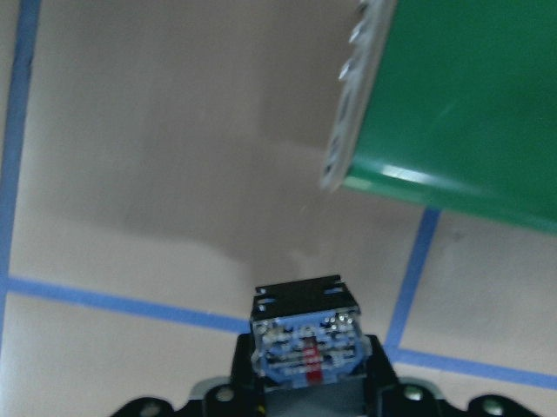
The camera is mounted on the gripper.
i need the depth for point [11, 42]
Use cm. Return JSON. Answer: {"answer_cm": 20.9}
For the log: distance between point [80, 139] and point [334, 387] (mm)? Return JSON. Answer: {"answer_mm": 183}
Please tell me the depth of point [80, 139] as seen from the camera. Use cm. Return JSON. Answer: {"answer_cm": 22.1}
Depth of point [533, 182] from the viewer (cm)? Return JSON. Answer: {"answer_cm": 16.7}
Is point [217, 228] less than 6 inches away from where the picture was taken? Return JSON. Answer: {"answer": false}
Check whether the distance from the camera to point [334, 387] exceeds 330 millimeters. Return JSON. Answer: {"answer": false}
